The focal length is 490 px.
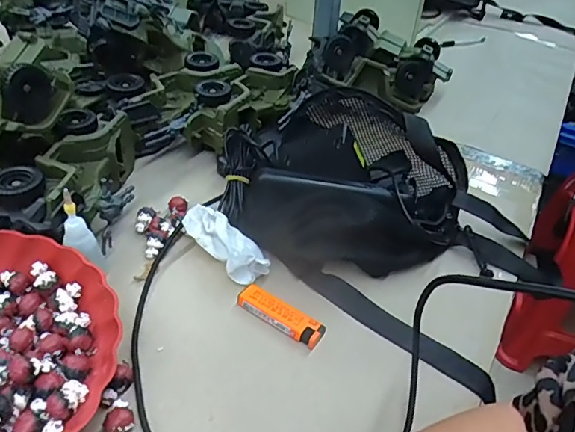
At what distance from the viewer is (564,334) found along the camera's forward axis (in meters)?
1.187

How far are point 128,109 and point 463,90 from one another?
1.895 ft

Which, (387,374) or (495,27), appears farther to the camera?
(495,27)

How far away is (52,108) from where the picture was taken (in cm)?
49.3

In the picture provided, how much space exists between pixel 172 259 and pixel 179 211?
6.6 cm

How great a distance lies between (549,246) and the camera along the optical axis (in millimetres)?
1512

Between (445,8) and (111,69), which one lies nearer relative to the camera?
(111,69)

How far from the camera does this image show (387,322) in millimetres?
445

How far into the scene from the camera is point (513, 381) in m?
0.695

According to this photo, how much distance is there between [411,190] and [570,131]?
0.985m

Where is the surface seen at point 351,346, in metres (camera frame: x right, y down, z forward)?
(0.055, 0.113, 0.424)

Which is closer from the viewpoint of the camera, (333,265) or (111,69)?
(333,265)

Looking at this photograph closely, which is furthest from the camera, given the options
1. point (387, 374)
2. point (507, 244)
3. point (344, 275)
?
point (507, 244)

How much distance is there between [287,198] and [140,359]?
0.190m

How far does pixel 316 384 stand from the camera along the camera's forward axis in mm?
391

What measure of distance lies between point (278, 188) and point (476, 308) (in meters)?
0.234

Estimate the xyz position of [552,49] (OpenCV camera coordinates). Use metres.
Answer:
(0.585, -0.367, 1.070)

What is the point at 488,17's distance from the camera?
1.214 metres

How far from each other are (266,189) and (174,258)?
4.49 inches

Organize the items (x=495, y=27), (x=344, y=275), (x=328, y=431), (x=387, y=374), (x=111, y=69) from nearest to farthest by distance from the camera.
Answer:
(x=328, y=431) < (x=387, y=374) < (x=344, y=275) < (x=111, y=69) < (x=495, y=27)

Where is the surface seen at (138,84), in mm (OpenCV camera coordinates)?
(-184, -162, 609)

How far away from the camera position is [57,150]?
0.505m

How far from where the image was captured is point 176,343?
416 mm
